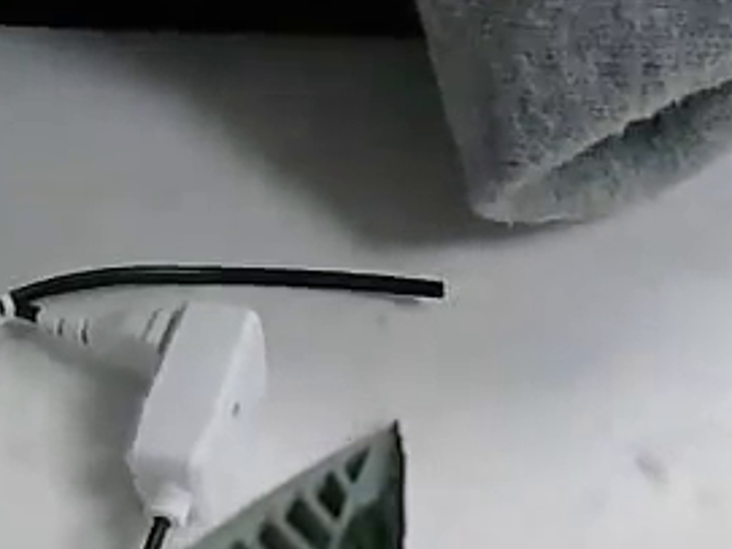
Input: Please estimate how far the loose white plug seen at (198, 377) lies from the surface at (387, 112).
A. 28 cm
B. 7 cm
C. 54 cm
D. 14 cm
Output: D.
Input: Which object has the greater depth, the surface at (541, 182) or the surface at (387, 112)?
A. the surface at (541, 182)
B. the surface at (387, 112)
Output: B.
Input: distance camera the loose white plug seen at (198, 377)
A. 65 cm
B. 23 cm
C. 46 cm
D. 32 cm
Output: D.
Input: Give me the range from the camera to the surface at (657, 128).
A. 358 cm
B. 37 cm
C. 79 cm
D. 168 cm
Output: B.
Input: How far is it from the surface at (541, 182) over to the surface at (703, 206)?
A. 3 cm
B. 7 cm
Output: B.
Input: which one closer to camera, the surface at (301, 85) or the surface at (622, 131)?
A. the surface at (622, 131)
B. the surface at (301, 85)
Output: A.
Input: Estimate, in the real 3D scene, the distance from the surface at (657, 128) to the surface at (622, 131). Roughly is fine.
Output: 1 cm
